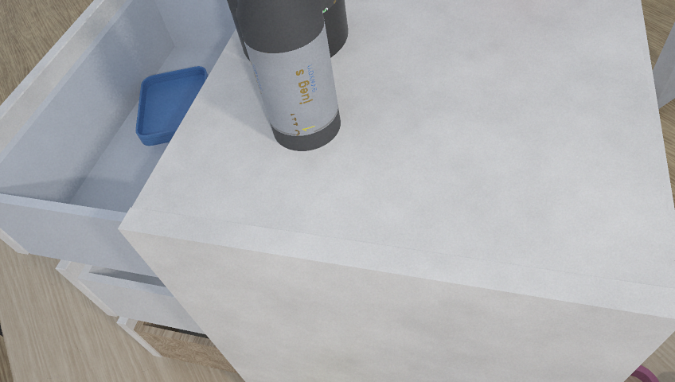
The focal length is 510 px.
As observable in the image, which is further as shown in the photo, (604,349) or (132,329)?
(132,329)

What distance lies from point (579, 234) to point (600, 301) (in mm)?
40

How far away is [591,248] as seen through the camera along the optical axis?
0.903 feet

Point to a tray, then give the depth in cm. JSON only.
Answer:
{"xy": [166, 103], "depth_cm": 58.3}

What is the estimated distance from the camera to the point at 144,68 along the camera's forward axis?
1.967 feet

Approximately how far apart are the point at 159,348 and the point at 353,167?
17.77 inches

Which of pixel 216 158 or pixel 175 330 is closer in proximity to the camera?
pixel 216 158

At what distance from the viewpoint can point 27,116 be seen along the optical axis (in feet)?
1.51

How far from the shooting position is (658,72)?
5.889ft

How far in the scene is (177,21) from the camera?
61.9cm

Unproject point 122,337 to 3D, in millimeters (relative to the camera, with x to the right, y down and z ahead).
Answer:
(-300, 205, 720)

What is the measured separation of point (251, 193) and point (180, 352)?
1.293 ft

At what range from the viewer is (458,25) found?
1.331 feet

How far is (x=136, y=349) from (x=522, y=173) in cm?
60.0

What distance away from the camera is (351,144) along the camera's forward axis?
342 mm

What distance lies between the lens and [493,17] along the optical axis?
0.41 m

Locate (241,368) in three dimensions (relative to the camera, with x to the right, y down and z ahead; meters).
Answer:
(-0.097, 0.180, 0.522)

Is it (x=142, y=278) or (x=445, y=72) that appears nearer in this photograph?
(x=445, y=72)
